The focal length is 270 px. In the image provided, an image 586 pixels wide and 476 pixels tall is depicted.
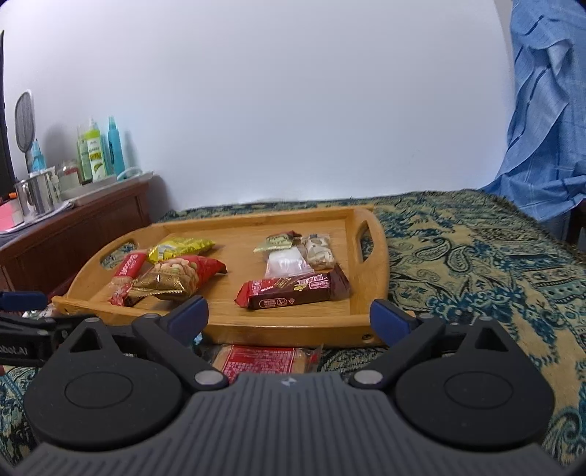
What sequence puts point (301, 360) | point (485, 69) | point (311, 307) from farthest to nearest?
point (485, 69)
point (311, 307)
point (301, 360)

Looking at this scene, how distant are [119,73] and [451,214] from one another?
94.9 cm

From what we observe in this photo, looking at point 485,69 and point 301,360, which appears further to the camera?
point 485,69

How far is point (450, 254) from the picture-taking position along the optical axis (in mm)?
268

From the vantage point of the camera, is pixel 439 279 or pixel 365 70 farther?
pixel 365 70

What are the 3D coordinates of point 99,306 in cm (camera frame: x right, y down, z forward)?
(-18.7, 7.2, 21.3)

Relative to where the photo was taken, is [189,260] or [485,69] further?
[485,69]

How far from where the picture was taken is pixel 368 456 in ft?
0.109

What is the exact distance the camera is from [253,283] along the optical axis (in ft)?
0.757

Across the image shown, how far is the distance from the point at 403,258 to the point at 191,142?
24.18 inches

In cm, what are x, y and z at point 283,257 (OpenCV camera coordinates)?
(-0.7, 2.3, 26.4)

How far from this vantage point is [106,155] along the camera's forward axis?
65.5cm

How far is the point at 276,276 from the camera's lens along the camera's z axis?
24.2cm

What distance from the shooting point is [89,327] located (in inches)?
2.65

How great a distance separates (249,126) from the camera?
0.634 m

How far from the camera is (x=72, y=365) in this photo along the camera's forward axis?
48 mm

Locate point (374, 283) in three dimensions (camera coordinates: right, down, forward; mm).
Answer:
(63, 38, 195)

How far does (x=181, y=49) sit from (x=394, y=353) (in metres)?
0.802

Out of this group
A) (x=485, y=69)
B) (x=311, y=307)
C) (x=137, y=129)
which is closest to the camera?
(x=311, y=307)

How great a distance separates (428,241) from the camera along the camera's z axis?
306 mm

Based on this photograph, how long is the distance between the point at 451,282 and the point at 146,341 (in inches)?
9.69

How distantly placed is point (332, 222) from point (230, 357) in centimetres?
25.9

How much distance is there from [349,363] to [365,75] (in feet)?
1.989
